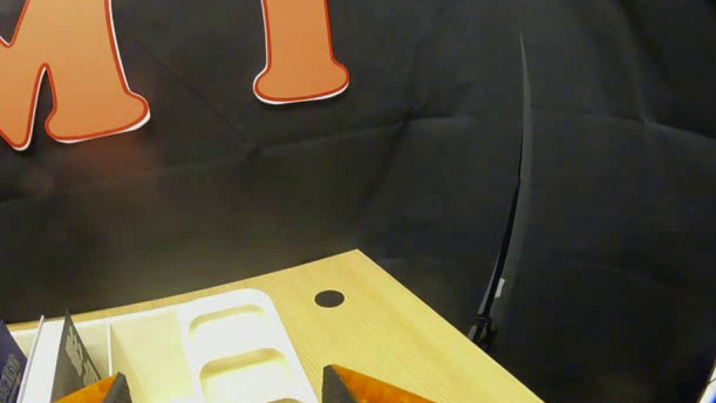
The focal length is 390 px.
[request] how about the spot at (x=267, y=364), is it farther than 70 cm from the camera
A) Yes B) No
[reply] B)
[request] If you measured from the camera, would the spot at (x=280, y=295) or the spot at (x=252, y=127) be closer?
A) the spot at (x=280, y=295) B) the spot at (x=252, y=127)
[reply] B)
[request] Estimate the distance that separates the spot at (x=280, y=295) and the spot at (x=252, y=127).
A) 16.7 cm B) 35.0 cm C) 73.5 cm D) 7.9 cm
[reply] B)
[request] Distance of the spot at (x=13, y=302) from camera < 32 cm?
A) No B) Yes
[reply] A)
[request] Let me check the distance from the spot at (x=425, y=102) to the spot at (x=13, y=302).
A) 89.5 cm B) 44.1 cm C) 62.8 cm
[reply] A)
